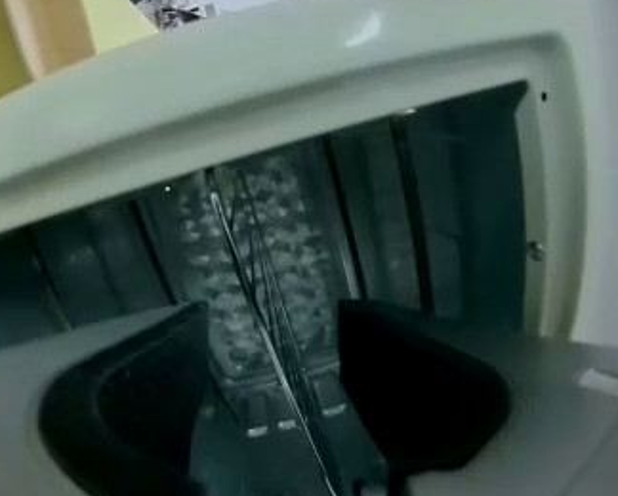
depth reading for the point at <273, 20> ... 1.6 inches
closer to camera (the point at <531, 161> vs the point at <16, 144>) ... The point at <16, 144>
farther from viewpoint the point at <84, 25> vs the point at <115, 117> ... The point at <84, 25>
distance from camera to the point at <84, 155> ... 1.7 inches
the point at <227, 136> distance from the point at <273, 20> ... 1.0 inches
